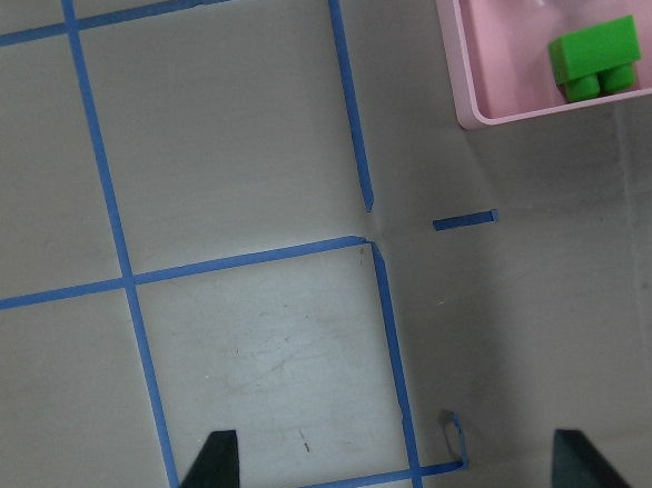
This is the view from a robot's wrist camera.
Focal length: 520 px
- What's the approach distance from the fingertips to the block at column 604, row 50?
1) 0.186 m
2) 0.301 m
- 2
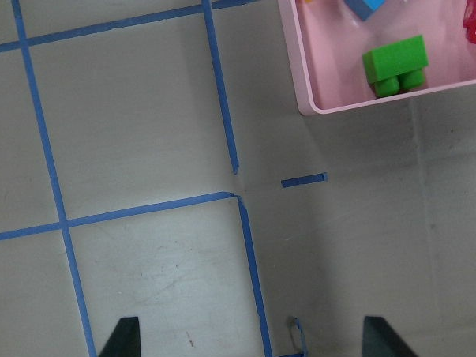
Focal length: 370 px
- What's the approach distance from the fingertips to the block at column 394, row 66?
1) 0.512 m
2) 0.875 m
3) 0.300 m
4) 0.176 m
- 3
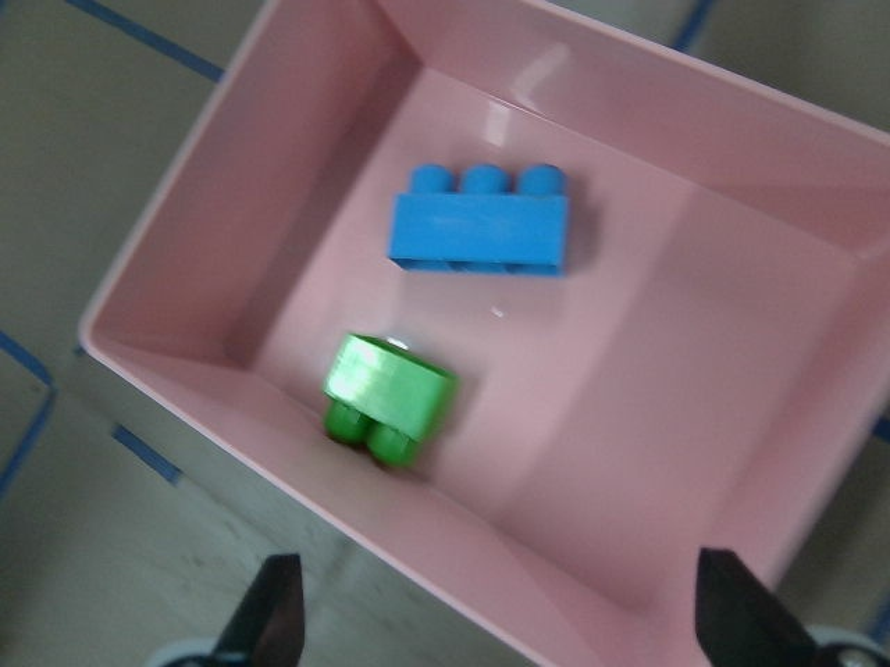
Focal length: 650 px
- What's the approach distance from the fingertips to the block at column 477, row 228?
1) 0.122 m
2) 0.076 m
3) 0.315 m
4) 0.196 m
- 4
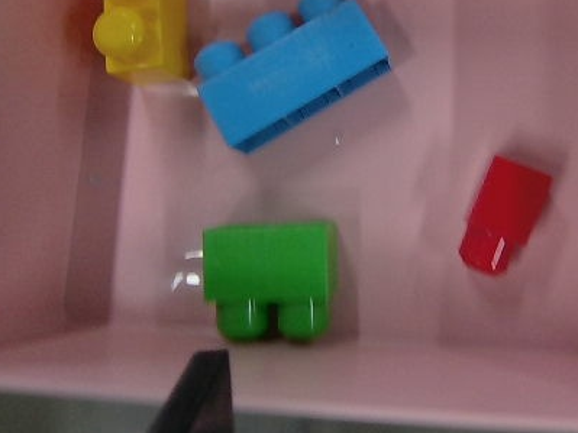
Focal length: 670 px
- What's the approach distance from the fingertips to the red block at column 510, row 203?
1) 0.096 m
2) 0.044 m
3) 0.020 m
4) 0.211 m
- 4
